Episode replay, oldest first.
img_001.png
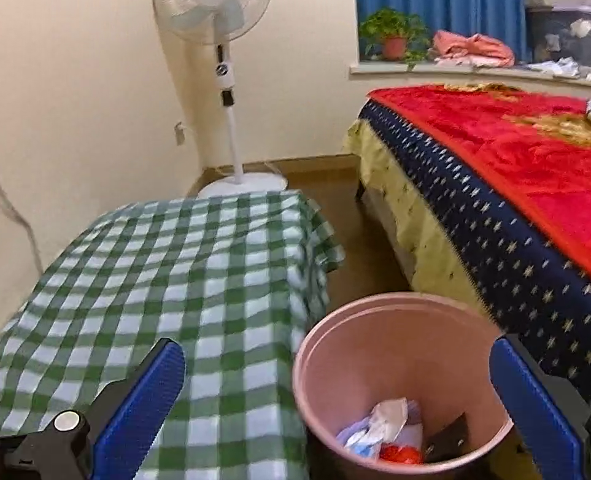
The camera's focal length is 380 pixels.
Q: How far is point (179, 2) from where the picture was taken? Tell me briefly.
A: 113.7cm or so.
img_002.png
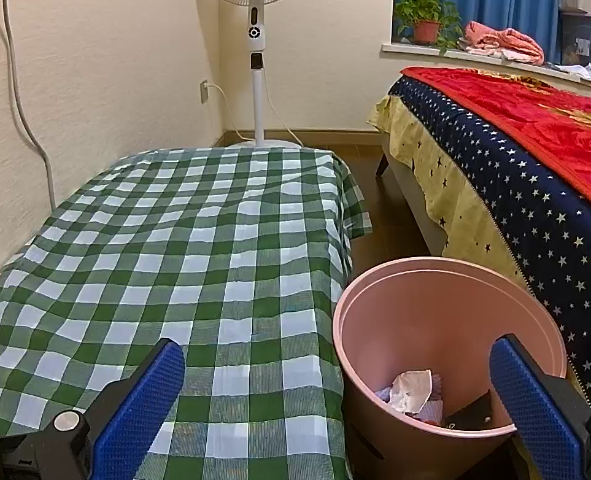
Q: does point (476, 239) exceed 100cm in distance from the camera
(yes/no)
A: no
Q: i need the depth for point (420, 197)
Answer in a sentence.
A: I'd say 87.2cm.
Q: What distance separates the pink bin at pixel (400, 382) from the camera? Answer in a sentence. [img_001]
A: I'd say 51.2cm.
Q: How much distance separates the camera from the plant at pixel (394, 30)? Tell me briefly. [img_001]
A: Somewhere near 164.9cm.
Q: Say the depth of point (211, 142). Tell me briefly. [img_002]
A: Roughly 156.0cm.
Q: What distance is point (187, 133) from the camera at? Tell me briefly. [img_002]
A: Somewhere near 125.7cm.
